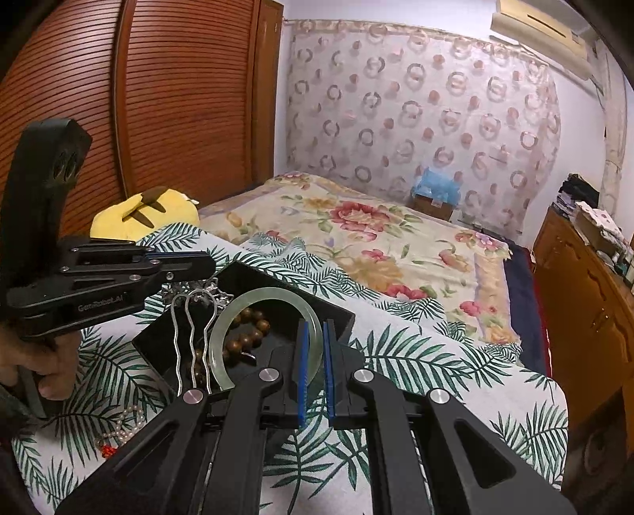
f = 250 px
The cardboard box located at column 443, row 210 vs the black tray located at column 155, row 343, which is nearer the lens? The black tray
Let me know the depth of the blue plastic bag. Roughly 1.629 meters
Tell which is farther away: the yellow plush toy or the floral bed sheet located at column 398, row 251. The floral bed sheet
